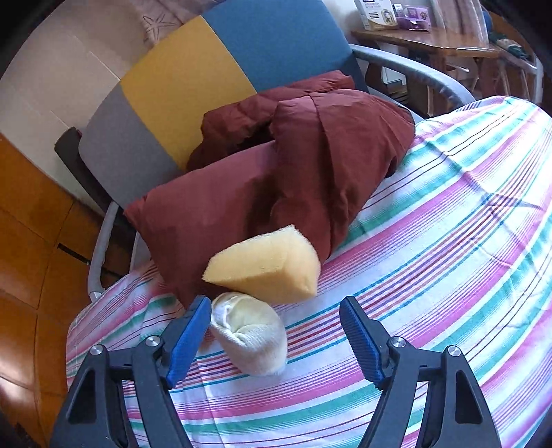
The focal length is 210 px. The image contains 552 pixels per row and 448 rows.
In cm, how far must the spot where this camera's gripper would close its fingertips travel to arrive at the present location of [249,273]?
2.4

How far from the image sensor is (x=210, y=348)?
199mm

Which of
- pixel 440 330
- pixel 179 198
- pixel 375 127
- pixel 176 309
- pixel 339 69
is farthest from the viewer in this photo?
pixel 339 69

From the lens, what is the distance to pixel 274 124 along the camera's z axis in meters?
0.178

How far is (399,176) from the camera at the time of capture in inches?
7.78

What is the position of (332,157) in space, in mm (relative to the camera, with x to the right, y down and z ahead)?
(46, -67, 155)

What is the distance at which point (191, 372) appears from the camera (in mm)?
192

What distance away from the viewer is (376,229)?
0.187 m

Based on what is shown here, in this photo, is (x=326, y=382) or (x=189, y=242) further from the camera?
(x=189, y=242)

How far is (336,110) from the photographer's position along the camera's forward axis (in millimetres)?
155

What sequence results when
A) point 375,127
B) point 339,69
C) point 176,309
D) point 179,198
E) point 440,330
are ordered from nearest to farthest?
1. point 440,330
2. point 375,127
3. point 179,198
4. point 176,309
5. point 339,69

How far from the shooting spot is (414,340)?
5.13 inches

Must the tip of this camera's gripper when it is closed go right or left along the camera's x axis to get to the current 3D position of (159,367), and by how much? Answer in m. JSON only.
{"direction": "left", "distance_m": 0.044}

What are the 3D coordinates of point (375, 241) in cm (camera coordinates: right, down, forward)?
(9.4, 0.0, 18.3)

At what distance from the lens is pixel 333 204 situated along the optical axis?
17.0 centimetres

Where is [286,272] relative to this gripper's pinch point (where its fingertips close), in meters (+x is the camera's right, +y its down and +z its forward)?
(0.006, -0.017, 0.001)

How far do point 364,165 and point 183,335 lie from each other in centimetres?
17.8

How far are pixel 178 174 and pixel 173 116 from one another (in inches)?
8.96

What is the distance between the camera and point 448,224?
153mm

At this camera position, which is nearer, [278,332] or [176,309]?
[278,332]

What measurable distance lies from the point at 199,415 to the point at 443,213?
13.09 inches

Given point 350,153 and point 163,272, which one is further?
point 163,272

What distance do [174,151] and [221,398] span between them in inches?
29.53

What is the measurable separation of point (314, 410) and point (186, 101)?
0.790m

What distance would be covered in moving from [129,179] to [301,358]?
2.926 feet

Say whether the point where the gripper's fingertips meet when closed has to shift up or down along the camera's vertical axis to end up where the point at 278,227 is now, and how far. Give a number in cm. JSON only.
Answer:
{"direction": "up", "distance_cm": 4.8}

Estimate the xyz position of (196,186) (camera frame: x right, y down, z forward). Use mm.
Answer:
(-82, -57, 205)
